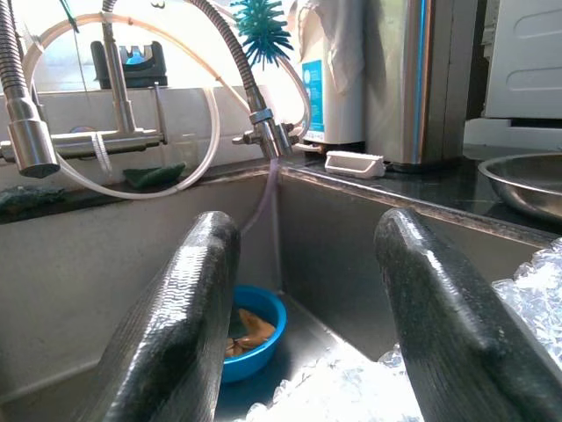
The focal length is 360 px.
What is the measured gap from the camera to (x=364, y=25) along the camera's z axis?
1.492ft

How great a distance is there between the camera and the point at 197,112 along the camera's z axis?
1.698ft

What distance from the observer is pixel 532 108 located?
0.553 m

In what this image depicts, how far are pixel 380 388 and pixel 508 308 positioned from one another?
49 millimetres

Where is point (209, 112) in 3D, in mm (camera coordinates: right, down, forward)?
(-112, -146, 528)

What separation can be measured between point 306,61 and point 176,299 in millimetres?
518

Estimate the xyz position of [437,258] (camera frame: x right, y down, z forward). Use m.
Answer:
(0.032, 0.010, 0.072)

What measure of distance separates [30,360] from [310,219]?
38.6cm

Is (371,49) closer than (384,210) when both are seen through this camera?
No

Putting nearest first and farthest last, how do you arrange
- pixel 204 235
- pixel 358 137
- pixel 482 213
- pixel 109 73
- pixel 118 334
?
1. pixel 118 334
2. pixel 204 235
3. pixel 482 213
4. pixel 109 73
5. pixel 358 137

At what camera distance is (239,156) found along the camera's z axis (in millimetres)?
566

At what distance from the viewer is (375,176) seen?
0.425 meters

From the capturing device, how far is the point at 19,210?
393mm

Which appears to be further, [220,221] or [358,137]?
[358,137]

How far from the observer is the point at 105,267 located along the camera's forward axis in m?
0.445

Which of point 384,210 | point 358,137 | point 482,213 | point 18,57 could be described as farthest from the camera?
point 358,137

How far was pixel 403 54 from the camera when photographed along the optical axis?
408 mm

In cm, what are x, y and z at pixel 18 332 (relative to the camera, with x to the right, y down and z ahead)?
(-31.2, 14.4, 40.8)

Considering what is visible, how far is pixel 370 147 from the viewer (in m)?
0.482

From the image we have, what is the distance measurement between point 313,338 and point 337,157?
24.8 cm

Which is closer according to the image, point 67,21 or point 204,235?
point 204,235

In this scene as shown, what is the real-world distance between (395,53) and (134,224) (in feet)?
1.272

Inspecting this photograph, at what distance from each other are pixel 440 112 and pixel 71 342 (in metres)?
0.540
